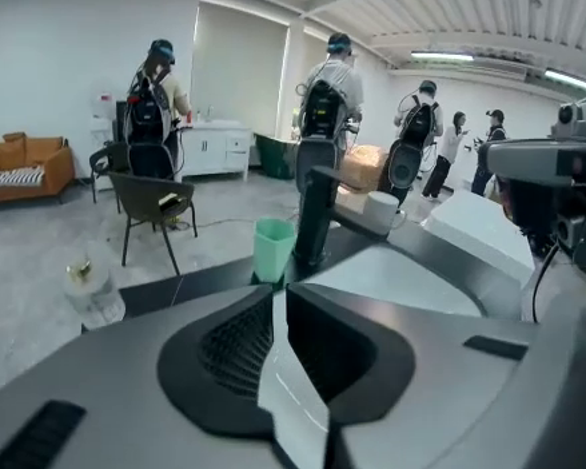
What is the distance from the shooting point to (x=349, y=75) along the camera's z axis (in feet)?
3.740

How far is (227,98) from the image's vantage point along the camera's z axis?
2.417 m

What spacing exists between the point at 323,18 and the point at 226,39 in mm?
1714

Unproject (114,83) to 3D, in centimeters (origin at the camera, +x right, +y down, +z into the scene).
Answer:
(-209.3, -164.9, 138.6)

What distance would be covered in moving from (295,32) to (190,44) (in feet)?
5.879

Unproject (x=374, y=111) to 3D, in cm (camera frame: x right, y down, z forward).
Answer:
(206.8, -289.9, 417.7)

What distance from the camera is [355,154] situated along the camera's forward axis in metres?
3.110

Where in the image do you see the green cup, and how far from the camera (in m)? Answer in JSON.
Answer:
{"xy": [272, 250], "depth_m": 0.297}

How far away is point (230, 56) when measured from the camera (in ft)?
6.796

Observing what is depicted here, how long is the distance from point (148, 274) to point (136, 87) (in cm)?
125.3

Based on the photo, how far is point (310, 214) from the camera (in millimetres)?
366

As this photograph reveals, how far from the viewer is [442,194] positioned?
375.2 centimetres

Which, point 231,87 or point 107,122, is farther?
point 231,87

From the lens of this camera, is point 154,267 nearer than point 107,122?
Yes

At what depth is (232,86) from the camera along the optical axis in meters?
2.357

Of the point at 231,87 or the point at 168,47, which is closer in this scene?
the point at 168,47

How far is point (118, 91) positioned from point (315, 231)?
285.7 centimetres

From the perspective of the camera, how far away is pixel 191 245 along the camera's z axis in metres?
1.483
